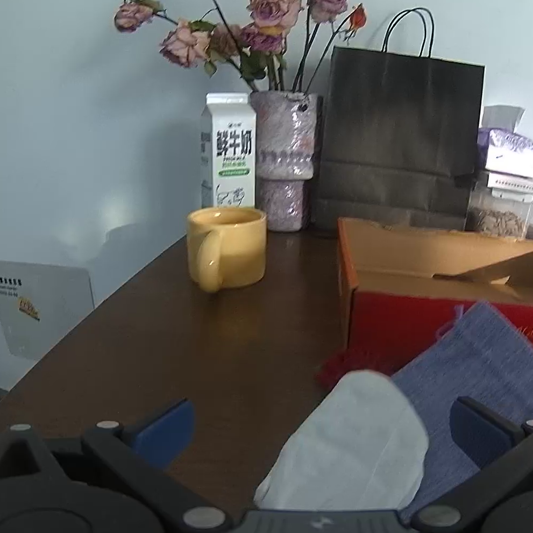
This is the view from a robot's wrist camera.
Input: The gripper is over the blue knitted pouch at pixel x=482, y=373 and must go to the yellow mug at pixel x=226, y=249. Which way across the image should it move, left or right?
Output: left
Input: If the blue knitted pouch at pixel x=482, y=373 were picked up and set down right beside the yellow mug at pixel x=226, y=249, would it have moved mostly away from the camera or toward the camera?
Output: away from the camera
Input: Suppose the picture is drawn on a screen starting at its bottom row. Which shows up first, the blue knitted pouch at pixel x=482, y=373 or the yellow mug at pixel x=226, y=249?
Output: the blue knitted pouch
